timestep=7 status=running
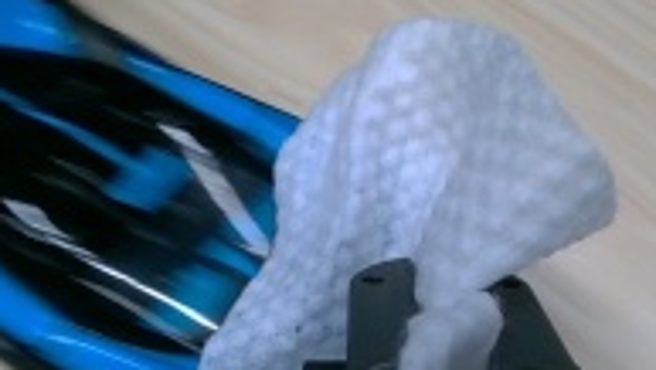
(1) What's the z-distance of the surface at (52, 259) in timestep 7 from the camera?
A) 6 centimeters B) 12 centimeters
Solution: B
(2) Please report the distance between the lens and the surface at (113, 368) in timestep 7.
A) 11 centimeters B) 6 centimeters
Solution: A
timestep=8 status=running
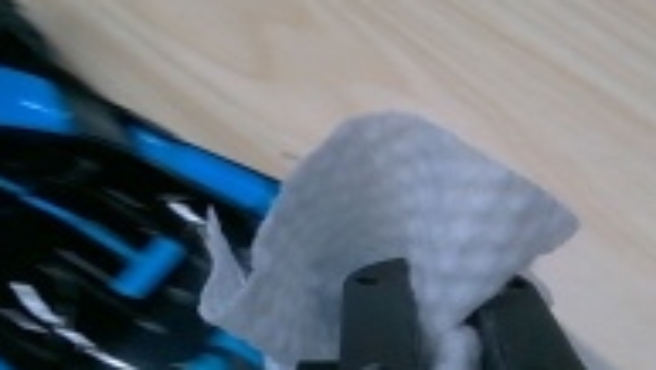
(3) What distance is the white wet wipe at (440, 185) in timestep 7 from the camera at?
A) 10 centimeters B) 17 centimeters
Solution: A
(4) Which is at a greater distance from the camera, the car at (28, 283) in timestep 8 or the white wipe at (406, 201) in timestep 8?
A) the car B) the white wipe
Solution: A
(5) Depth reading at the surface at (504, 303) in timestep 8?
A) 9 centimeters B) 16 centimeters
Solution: A
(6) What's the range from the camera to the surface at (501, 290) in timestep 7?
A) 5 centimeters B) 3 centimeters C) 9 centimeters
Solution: C
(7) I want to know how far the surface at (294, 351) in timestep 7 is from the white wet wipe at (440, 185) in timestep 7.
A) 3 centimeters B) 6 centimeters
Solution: A
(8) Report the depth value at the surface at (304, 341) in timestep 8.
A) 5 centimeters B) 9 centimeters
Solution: B
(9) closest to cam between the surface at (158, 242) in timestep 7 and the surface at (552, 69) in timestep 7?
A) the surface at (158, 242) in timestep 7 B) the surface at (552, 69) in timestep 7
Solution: A
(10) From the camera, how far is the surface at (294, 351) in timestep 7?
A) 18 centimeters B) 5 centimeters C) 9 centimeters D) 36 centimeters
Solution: C
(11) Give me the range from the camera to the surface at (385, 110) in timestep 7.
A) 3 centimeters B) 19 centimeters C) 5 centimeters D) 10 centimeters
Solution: D
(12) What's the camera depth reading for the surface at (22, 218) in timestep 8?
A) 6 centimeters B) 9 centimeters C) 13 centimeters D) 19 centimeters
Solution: C
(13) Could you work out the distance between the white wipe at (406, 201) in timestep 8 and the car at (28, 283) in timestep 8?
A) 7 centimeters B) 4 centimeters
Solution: A
